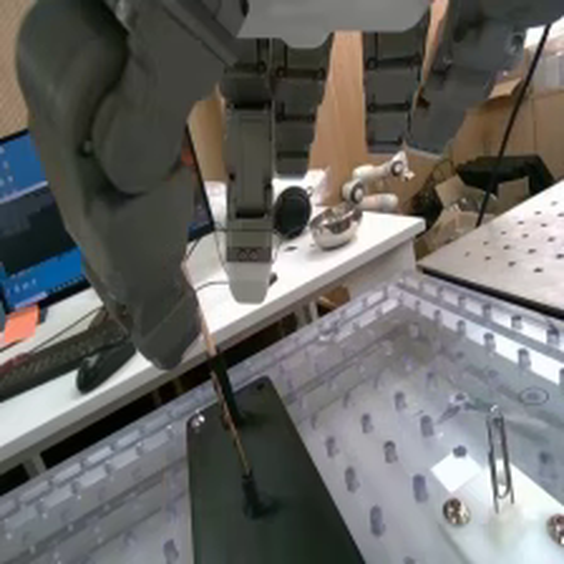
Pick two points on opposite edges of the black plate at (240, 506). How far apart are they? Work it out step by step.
Real size ≈ 6.7 cm
Opposite edges: (193, 531), (314, 469)
Size in the image = √((314 - 193)² + (531 - 469)²) = 136 px
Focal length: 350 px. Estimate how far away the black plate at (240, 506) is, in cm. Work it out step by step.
Depth = focal length × real size / size in the image = 350 × 6.7 / 136 = 17.2 cm
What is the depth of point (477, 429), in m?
0.180
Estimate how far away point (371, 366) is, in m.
0.258
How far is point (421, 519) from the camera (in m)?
0.153
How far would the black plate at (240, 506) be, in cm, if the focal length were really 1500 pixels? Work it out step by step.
Depth = focal length × real size / size in the image = 1500 × 6.7 / 136 = 73.9 cm
